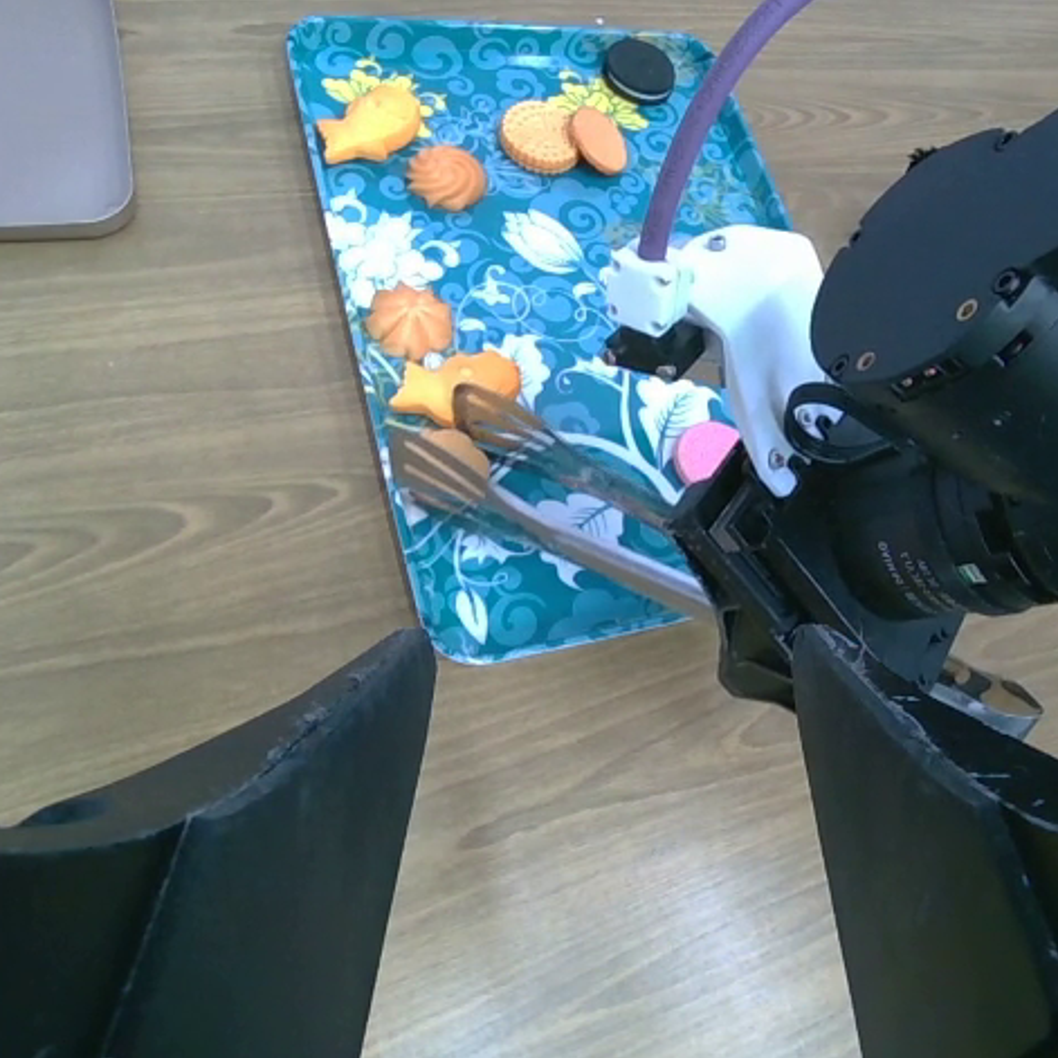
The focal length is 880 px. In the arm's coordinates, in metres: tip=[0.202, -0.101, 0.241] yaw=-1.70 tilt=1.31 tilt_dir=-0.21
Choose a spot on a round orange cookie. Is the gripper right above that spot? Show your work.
Round orange cookie: pixel (535, 138)
Where the gripper would land: (458, 815)
Gap right in the image: about 0.015 m
Gap up in the image: about 0.359 m
Image right, in the arm's axes = (cos(yaw), sin(yaw)) = (cos(-1.70), sin(-1.70)) = (-0.129, -0.992)
Image up, in the arm's axes = (-sin(yaw), cos(yaw)) = (0.992, -0.129)
Move = gap right * image right + gap up * image up = 0.015 * (-0.129, -0.992) + 0.359 * (0.992, -0.129) = (0.354, -0.061) m
Goal = tip + move = (0.202, -0.101) + (0.354, -0.061) = (0.556, -0.162) m
Length of the move = sqrt(0.354^2 + (-0.061)^2) = 0.359 m
Lined up (within 0.02 m)? 0.359 >= 0.02, so no
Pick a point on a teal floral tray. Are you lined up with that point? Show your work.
Teal floral tray: pixel (515, 261)
Where the gripper would land: (458, 815)
Gap right in the image: about 0.010 m
Gap up in the image: about 0.281 m
Image right, in the arm's axes = (cos(yaw), sin(yaw)) = (cos(-1.70), sin(-1.70)) = (-0.129, -0.992)
Image up, in the arm's axes = (-sin(yaw), cos(yaw)) = (0.992, -0.129)
Move = gap right * image right + gap up * image up = 0.010 * (-0.129, -0.992) + 0.281 * (0.992, -0.129) = (0.277, -0.046) m
Goal = tip + move = (0.202, -0.101) + (0.277, -0.046) = (0.479, -0.147) m
Length of the move = sqrt(0.277^2 + (-0.046)^2) = 0.281 m
Lined up (within 0.02 m)? 0.281 >= 0.02, so no
